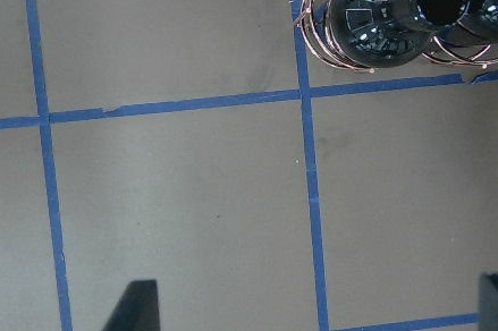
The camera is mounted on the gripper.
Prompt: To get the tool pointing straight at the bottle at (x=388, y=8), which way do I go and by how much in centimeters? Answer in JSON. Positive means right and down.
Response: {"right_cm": 5.1, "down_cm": -9.4}

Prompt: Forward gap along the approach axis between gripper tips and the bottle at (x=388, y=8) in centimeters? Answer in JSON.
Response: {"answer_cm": 14.4}

